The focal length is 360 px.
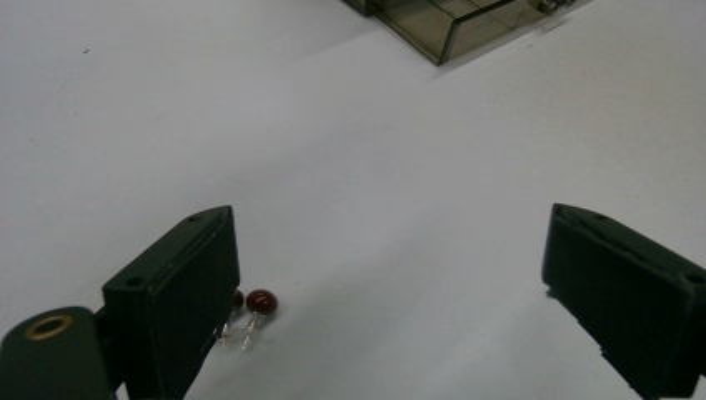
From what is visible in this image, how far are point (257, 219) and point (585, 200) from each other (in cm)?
15.8

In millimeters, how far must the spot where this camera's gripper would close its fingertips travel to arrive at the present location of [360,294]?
42

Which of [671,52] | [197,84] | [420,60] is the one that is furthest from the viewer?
[671,52]

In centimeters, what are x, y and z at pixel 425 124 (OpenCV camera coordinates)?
(4.0, -4.2, 20.1)

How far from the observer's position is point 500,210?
17.0cm

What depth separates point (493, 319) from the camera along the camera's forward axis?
0.460 feet

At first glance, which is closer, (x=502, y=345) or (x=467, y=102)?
(x=502, y=345)

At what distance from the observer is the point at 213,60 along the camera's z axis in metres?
0.22

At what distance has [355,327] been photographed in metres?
0.14

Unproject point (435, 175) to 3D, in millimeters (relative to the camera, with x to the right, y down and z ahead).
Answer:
(41, -12, 180)

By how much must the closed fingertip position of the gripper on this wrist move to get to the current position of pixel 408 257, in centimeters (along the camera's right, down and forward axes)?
(1.4, 1.7, 4.0)

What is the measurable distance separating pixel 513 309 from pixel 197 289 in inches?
4.77

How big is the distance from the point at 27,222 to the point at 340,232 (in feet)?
0.43

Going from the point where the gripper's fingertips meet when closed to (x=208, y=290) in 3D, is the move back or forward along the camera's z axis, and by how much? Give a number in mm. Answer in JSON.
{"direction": "back", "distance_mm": 36}

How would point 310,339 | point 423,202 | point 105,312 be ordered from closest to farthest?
point 105,312 < point 310,339 < point 423,202

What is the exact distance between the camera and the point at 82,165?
0.17 m

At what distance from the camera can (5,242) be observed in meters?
0.14

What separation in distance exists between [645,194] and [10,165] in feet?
1.01

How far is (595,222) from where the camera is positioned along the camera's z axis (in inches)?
3.13

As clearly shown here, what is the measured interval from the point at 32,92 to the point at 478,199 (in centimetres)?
24.0

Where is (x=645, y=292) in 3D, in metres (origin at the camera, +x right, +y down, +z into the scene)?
(0.053, 0.017, 0.065)

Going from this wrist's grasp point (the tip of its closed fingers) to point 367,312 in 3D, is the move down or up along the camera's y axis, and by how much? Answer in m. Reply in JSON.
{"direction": "down", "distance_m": 0.036}

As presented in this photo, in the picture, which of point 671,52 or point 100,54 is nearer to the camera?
point 100,54

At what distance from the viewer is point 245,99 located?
0.662ft

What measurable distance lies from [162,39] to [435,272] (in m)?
0.22

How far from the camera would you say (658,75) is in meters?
0.24

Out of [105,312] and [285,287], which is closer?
[105,312]
